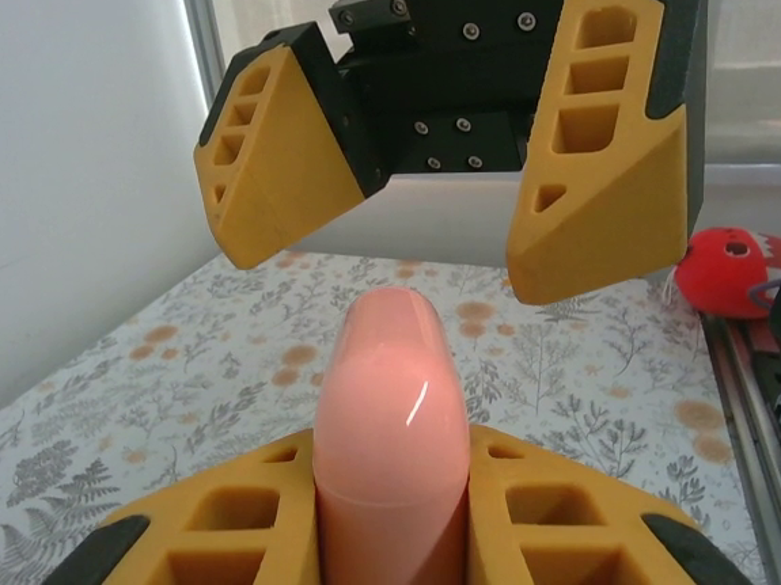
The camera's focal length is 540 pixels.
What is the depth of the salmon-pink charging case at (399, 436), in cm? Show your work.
Real size ≈ 2.0 cm
Edge pixels: (314, 436), (467, 436)
Apparent size = 467 − 314 = 153 px
Depth = focal length × real size ÷ apparent size = 540 × 2.0 ÷ 153 = 7.1 cm
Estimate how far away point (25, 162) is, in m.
0.62
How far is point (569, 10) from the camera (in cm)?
10.8
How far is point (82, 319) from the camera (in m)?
0.70
